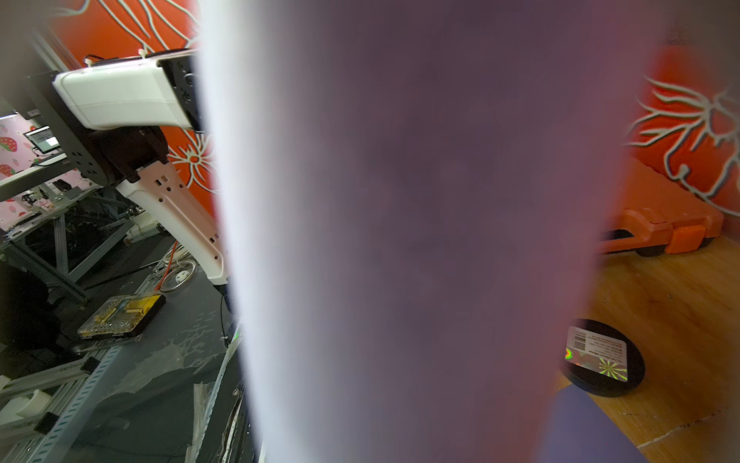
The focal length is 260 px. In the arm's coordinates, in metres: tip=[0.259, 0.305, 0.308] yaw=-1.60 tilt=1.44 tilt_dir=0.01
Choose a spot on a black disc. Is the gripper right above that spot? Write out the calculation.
Black disc: pixel (589, 380)
Going straight down, the gripper lands: below the image
Gap right in the image ≈ 0.189 m
Gap up in the image ≈ 0.105 m
Image right, in the arm's axes = (cos(yaw), sin(yaw)) = (cos(-1.60), sin(-1.60)) = (-0.029, -1.000)
Image up, in the arm's axes = (-sin(yaw), cos(yaw)) = (1.000, -0.029)
Move = gap right · image right + gap up · image up = 0.189 · (-0.029, -1.000) + 0.105 · (1.000, -0.029) = (0.100, -0.192) m
Goal = tip + move = (0.259, 0.305) + (0.100, -0.192) = (0.359, 0.113) m
Distance to move = √(0.100² + (-0.192)²) = 0.216 m
Lined up (within 0.02 m)? 0.216 ≥ 0.02, so no
